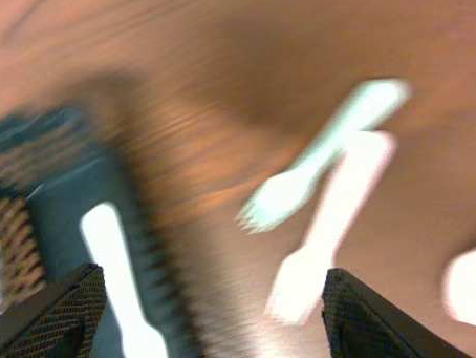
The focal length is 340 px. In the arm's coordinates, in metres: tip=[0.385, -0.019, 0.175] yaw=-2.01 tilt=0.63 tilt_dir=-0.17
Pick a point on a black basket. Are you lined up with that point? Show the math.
Black basket: at (31, 173)
Spot straight below the gripper: (255, 250)
Offset right in the picture ≈ -0.185 m
Offset up in the picture ≈ 0.061 m
Picture right, in the arm's axes = (cos(yaw), sin(yaw)) = (cos(-2.01), sin(-2.01)) = (-0.425, -0.905)
Picture up, in the arm's axes = (-sin(yaw), cos(yaw)) = (0.905, -0.425)
Move = offset right * picture right + offset up * picture up = -0.185 * (-0.425, -0.905) + 0.061 * (0.905, -0.425) = (0.134, 0.141) m
Target = tip + move = (0.385, -0.019) + (0.134, 0.141) = (0.519, 0.122) m
Distance to move = sqrt(0.134^2 + 0.141^2) = 0.195 m
Lined up (within 0.02 m)? 0.195 >= 0.02, so no
